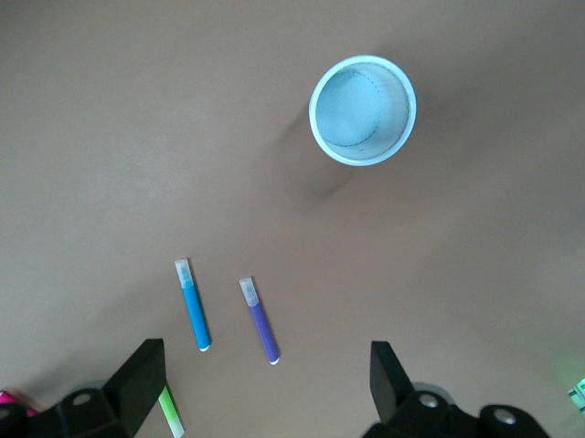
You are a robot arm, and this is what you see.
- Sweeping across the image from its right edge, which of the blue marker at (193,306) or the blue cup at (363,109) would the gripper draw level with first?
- The blue cup.
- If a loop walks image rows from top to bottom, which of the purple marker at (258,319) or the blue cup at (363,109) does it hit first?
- The blue cup.
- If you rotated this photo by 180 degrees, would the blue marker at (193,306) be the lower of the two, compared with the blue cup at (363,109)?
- No.
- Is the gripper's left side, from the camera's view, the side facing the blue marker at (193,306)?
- Yes.
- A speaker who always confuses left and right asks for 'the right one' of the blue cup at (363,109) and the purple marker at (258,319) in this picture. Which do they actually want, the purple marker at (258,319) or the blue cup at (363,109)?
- The purple marker.
